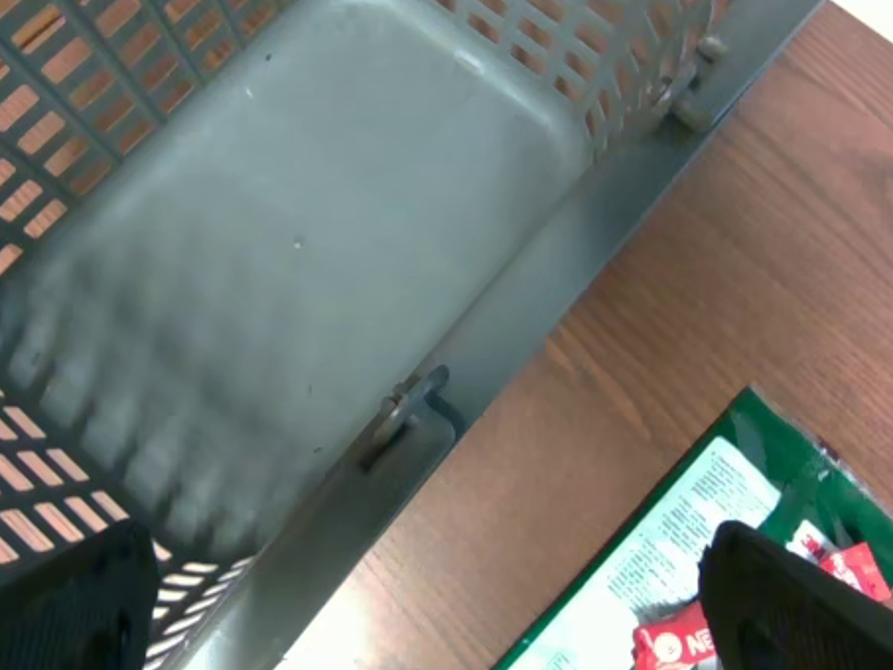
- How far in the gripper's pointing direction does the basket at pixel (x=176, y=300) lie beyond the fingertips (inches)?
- The basket at pixel (x=176, y=300) is 12.1 inches ahead.
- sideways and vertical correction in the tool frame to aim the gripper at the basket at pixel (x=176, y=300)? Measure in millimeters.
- It's 160 millimeters left and 92 millimeters down.
